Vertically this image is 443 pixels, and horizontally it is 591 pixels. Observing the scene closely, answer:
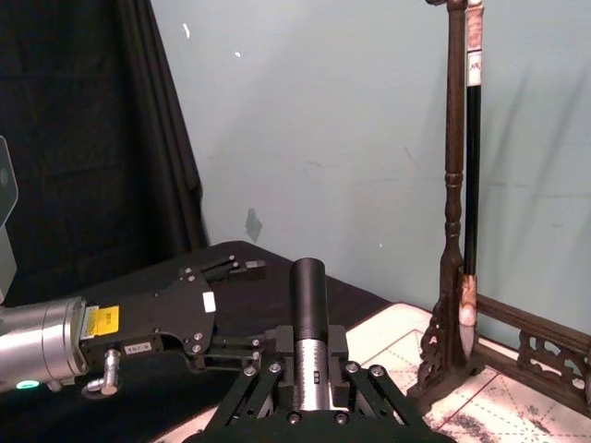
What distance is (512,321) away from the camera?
267 mm

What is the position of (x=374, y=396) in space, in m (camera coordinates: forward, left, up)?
(0.131, -0.030, -0.064)

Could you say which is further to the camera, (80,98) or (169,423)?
(80,98)

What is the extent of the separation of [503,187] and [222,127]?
55.8 cm

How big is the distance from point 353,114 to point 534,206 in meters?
0.24

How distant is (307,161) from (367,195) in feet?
0.42

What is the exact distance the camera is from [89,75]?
778mm

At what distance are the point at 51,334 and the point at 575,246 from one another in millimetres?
423

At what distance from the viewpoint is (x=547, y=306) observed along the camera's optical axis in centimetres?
34.9

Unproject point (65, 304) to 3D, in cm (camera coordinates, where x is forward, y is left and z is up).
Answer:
(26.2, 16.6, -6.0)

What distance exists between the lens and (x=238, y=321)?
19.76 inches

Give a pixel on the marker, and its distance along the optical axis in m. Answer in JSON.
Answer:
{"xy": [310, 309], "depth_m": 0.162}

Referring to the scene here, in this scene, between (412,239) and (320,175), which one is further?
(320,175)

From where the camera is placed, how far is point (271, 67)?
57.9 cm

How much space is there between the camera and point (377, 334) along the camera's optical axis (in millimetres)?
429

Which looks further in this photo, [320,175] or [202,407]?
[320,175]

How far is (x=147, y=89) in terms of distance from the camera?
81.9 cm

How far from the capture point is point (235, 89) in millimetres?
674
